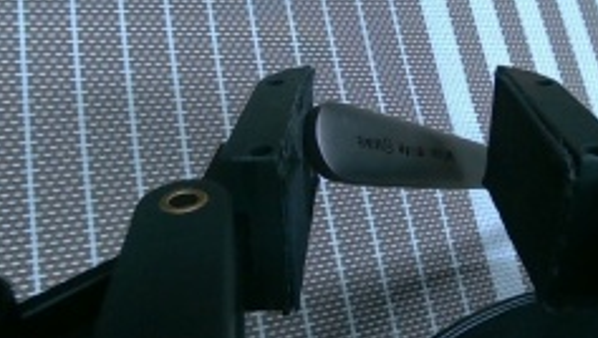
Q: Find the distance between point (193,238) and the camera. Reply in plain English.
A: It's 2.8 inches away.
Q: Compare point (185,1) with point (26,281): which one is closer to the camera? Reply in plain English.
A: Point (26,281) is in front.
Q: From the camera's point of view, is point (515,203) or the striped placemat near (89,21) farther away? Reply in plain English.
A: The striped placemat near (89,21) is further.
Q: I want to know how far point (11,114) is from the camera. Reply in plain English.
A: 6.0 inches from the camera.
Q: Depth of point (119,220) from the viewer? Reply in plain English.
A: It's about 6.0 inches away.
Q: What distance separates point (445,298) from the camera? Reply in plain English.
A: Close to 6.6 inches.
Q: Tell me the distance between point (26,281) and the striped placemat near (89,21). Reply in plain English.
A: Straight line: 2.9 inches.
